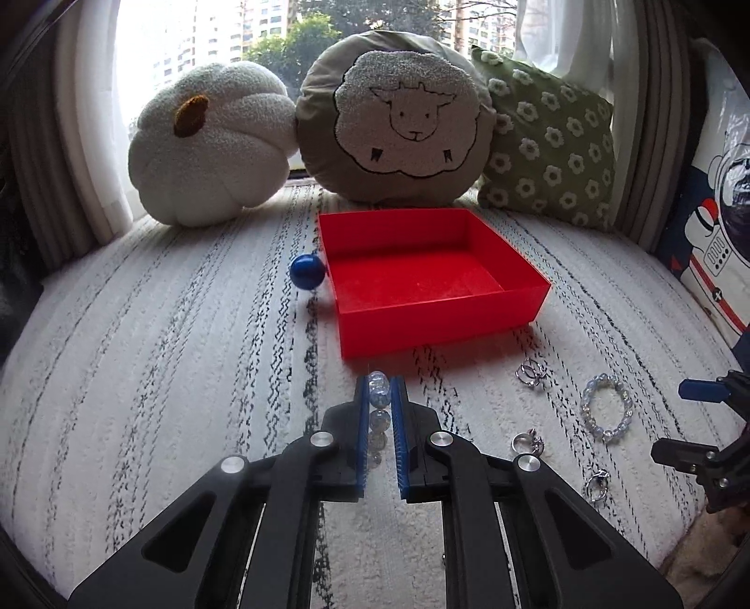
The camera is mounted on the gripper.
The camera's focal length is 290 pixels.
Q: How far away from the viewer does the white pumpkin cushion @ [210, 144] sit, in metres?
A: Roughly 0.331 metres from the viewpoint.
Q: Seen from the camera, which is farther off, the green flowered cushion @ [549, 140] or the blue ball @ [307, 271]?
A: The green flowered cushion.
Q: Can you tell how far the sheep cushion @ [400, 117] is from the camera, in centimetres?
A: The camera is 37.1 centimetres from the sheep cushion @ [400, 117].
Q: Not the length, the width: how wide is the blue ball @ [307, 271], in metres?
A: Just about 0.034 metres.
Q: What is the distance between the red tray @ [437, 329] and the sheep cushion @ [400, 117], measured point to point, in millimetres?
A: Around 344 millimetres.
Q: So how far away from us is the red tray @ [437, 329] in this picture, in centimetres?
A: Maybe 22.8 centimetres.
